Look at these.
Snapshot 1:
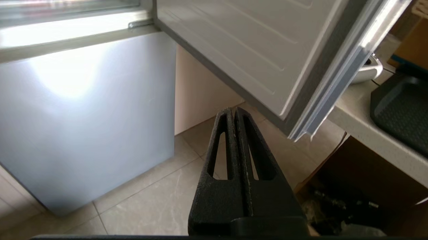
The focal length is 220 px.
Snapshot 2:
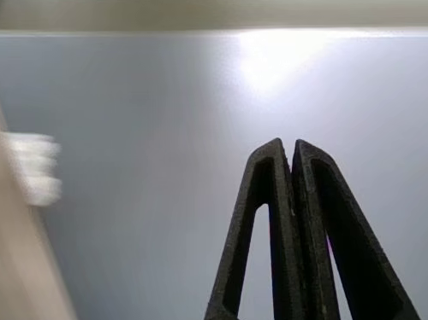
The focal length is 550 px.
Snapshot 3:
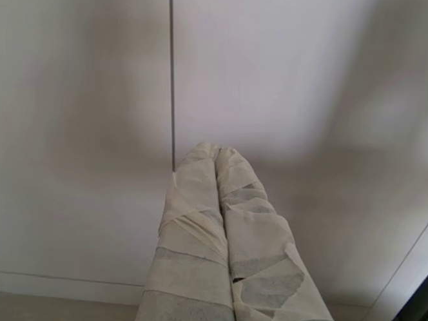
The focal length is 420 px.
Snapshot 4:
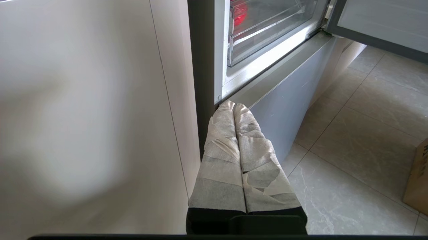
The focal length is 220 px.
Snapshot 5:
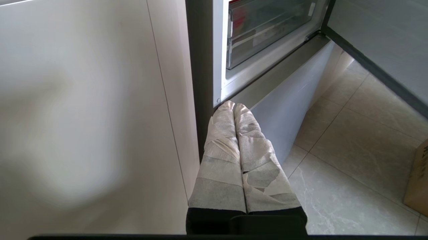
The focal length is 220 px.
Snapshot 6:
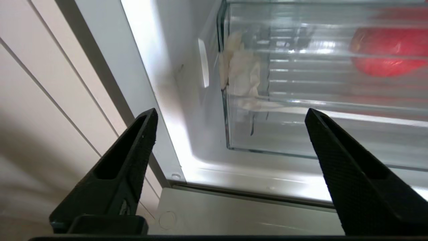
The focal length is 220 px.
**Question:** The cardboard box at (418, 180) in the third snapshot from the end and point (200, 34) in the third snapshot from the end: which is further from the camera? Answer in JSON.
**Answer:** {"value": "cardboard box at (418, 180) in the third snapshot from the end"}

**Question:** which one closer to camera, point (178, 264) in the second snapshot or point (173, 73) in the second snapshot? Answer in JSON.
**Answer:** {"value": "point (173, 73) in the second snapshot"}

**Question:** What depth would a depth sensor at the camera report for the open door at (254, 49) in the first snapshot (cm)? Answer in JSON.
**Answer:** {"value_cm": 45.0}

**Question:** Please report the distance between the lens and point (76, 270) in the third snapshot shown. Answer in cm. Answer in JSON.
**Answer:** {"value_cm": 93.2}

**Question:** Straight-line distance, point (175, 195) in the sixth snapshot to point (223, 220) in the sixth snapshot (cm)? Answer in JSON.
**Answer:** {"value_cm": 6.5}

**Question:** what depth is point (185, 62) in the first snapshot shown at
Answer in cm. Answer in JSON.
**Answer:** {"value_cm": 97.3}

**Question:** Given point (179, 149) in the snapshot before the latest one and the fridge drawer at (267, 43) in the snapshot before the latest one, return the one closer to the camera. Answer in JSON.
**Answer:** {"value": "point (179, 149) in the snapshot before the latest one"}

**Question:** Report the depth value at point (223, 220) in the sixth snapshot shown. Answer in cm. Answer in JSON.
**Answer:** {"value_cm": 23.7}

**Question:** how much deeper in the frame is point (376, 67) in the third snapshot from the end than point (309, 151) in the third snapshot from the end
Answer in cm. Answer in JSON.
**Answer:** {"value_cm": 62.6}

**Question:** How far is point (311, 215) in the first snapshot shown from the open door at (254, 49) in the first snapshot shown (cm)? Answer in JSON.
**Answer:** {"value_cm": 100.8}

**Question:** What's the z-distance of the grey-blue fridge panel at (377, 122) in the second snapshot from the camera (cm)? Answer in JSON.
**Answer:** {"value_cm": 50.6}

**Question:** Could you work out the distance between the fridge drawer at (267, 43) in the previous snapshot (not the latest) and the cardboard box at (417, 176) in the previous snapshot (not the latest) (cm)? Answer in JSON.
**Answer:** {"value_cm": 118.9}

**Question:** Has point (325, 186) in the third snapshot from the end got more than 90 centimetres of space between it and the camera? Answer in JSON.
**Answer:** {"value": true}

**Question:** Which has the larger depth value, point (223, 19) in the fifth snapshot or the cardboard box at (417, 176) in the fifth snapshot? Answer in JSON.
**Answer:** {"value": "cardboard box at (417, 176) in the fifth snapshot"}

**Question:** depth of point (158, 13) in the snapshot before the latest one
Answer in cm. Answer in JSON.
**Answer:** {"value_cm": 29.0}

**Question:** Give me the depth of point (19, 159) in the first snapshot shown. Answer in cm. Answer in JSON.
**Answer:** {"value_cm": 67.6}

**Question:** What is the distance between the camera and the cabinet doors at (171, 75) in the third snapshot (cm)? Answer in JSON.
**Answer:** {"value_cm": 56.1}

